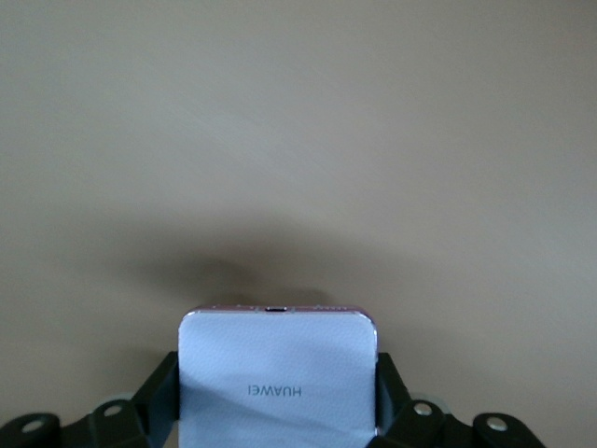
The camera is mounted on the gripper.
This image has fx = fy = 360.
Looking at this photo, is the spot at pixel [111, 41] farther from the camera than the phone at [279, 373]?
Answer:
yes
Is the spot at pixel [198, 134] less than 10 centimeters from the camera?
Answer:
no
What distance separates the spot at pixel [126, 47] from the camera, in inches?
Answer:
6.8 inches
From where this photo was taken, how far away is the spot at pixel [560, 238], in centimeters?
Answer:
20.6 centimeters
